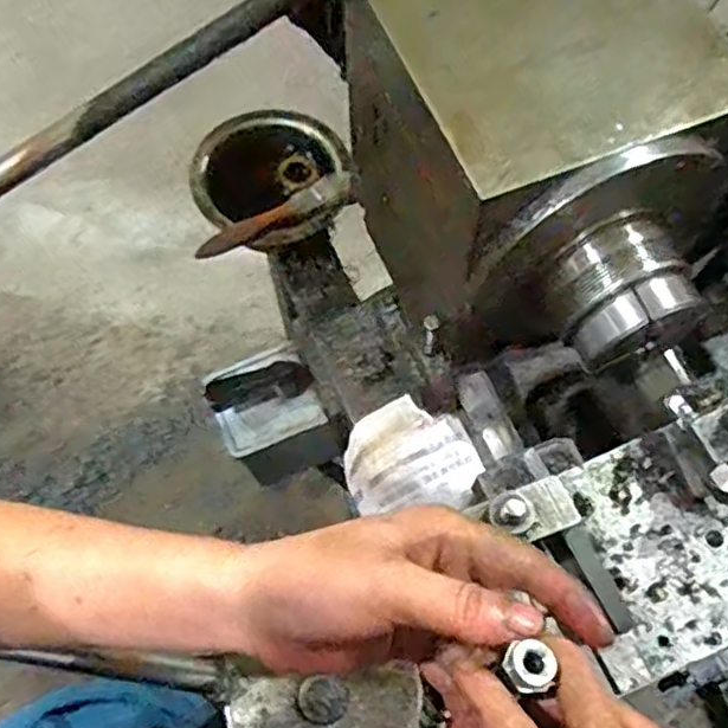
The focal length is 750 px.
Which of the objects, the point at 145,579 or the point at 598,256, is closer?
the point at 145,579

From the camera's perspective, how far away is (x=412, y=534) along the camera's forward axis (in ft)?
0.89

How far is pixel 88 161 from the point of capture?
165.1 centimetres

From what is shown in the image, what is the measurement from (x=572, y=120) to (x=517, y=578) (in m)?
0.22

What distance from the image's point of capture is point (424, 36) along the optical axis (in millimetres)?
393

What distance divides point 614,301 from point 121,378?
1237 millimetres

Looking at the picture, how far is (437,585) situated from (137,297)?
1426 mm

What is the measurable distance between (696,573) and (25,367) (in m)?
1.38

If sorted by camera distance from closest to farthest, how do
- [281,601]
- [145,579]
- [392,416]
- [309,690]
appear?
[281,601]
[145,579]
[309,690]
[392,416]

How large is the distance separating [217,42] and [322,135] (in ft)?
0.64

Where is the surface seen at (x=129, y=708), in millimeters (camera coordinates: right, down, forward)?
(-163, 240, 499)

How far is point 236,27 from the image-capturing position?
1.699 feet

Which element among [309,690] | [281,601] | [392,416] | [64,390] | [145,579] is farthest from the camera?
[64,390]

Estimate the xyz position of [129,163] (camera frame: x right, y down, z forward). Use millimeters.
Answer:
(-499, -416, 1679)

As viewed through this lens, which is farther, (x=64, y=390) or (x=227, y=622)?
(x=64, y=390)

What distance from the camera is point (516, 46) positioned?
396 millimetres

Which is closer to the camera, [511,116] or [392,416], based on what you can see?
[511,116]

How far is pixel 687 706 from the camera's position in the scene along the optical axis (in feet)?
1.26

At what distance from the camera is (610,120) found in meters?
0.38

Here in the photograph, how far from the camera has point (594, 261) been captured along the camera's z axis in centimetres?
38.7

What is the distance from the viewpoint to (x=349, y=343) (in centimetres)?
65.5

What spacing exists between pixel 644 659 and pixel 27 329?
1.42 meters

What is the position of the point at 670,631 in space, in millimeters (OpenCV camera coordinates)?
(150, 132, 351)
